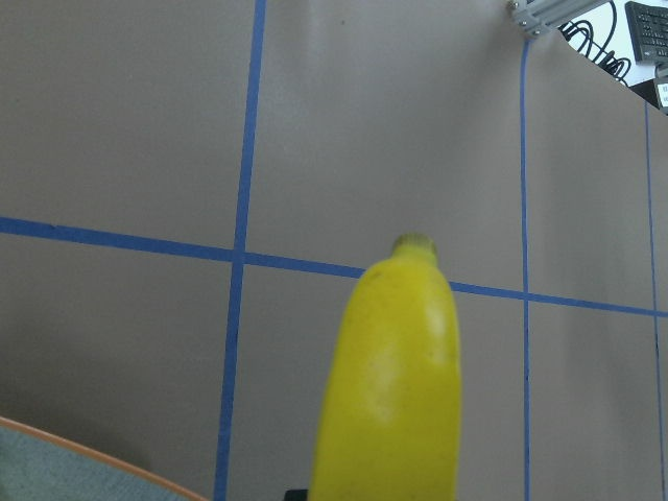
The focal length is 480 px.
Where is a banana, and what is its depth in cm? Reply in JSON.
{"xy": [390, 418], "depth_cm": 11.2}
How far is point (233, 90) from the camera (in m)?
0.418
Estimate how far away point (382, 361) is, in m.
0.118
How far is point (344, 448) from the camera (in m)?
0.114
